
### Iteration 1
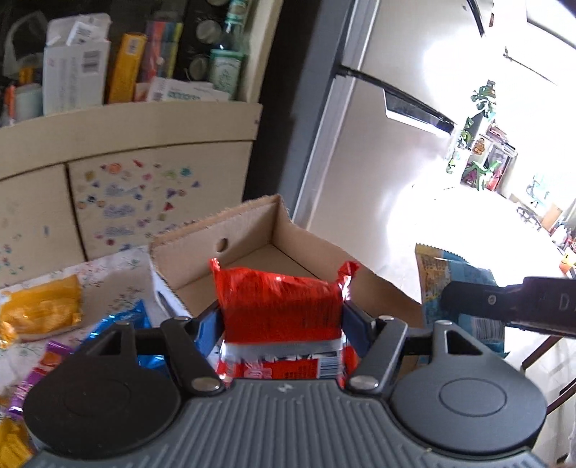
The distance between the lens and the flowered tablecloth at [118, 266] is 319 millimeters.
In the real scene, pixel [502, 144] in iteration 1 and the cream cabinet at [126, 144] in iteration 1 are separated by 4759 millimeters, point to point.

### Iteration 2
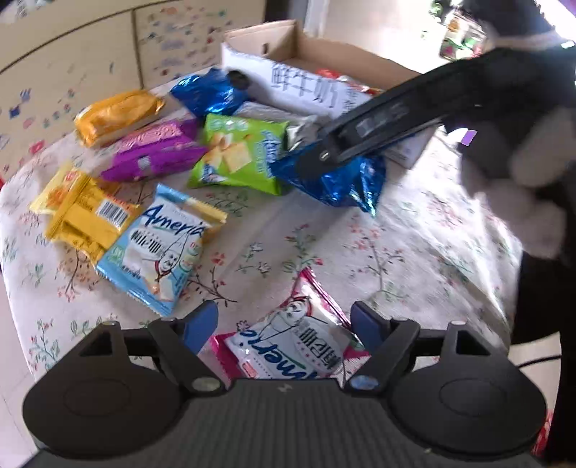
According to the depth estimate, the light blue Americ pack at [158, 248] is 178 millimeters from the camera.
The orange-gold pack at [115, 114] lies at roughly 243 millimeters from the camera.
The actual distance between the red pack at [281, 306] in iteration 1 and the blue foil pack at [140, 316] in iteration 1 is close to 160 millimeters.

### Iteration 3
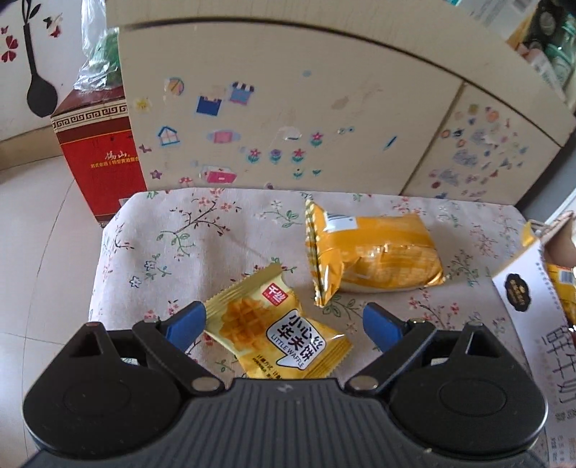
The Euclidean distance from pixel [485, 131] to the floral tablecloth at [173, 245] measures 325 millimeters.
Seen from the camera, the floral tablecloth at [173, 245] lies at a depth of 199 millimeters.
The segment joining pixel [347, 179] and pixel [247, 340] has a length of 180 millimeters.
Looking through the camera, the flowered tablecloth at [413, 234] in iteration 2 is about 229 millimeters away.
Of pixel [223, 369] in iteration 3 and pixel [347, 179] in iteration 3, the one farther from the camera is pixel [347, 179] in iteration 3.
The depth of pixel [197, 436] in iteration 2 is 42 millimeters.
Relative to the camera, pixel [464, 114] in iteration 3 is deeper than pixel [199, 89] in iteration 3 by 30 millimeters.
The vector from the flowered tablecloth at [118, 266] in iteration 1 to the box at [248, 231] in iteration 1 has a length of 191 millimeters.
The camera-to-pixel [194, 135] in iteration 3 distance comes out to 193 millimeters.
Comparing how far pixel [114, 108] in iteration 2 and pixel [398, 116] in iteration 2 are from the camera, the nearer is pixel [398, 116] in iteration 2.
